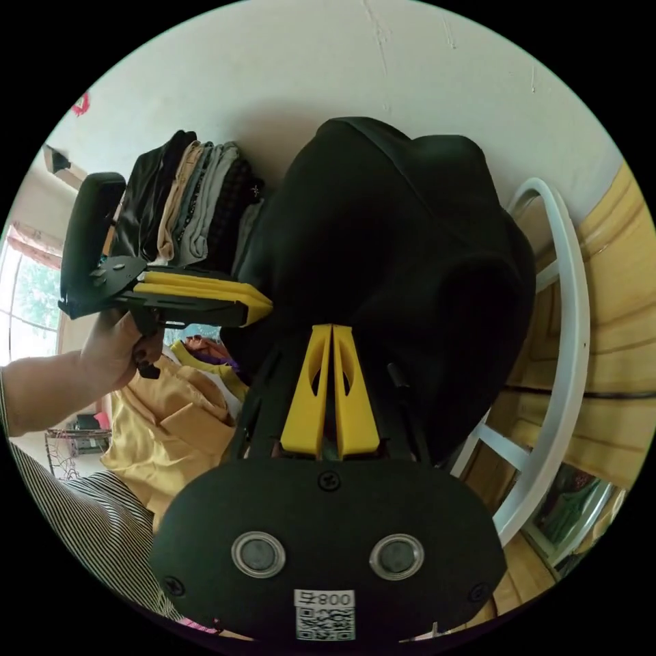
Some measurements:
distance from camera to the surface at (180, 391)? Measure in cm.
22.9cm
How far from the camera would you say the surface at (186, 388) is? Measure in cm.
23.8cm
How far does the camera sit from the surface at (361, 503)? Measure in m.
0.039m
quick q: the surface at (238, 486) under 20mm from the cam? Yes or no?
no
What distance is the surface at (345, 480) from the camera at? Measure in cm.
4.5cm
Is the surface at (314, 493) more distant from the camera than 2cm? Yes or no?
yes
